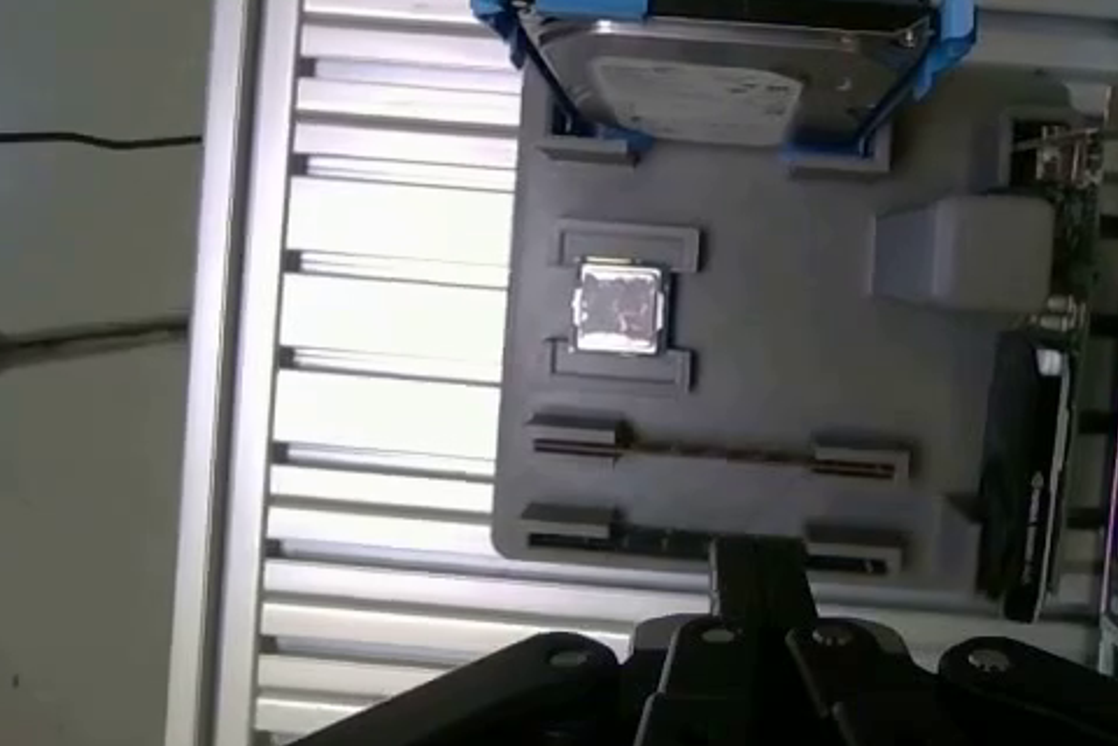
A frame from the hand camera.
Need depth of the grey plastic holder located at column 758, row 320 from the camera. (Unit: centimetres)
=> 35.9 centimetres
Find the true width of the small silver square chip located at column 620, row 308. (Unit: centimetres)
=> 3.5 centimetres
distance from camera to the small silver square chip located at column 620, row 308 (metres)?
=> 0.349 metres
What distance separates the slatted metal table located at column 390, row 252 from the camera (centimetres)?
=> 36.9 centimetres
